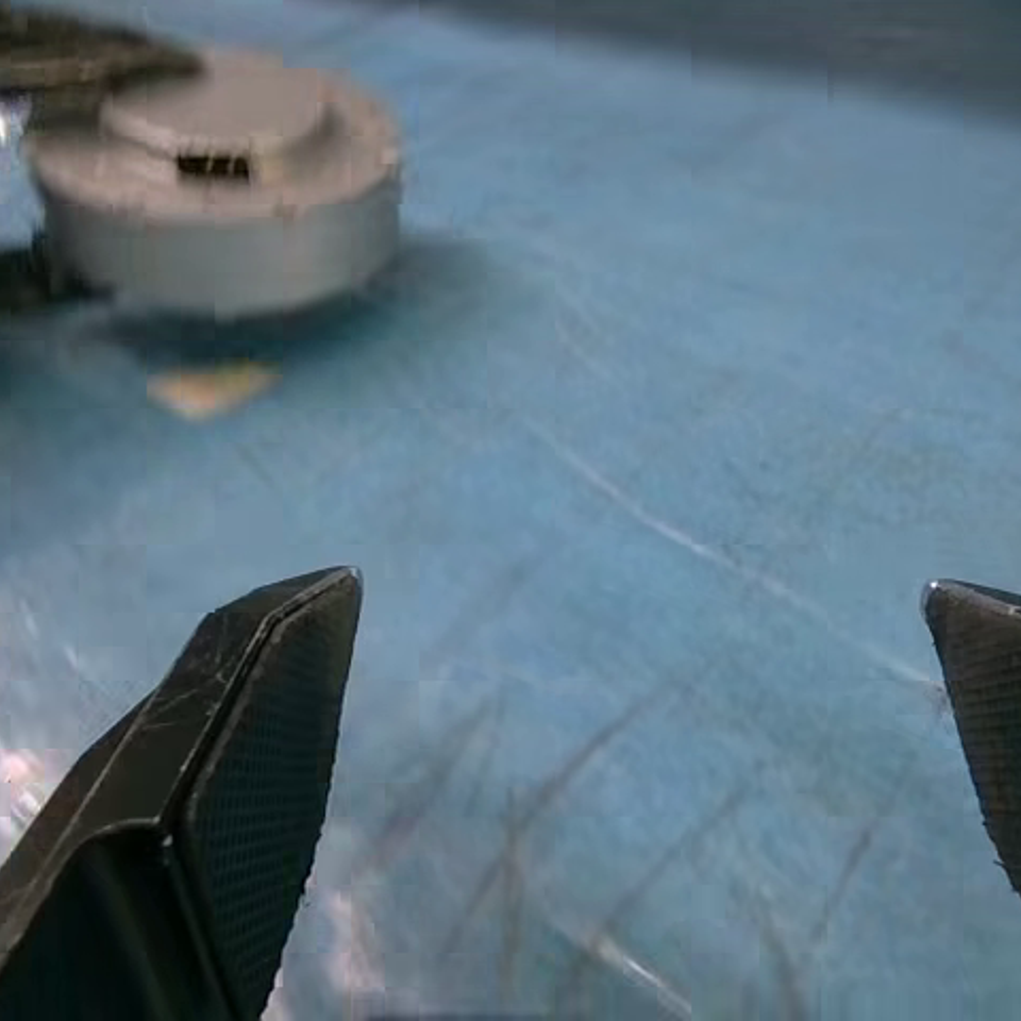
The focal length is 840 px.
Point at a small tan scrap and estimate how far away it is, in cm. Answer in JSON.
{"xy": [215, 386], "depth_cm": 23.2}
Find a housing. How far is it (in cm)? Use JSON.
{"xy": [224, 183], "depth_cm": 20.5}
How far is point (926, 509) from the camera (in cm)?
17.9
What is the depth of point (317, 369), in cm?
23.3
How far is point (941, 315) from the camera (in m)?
0.226
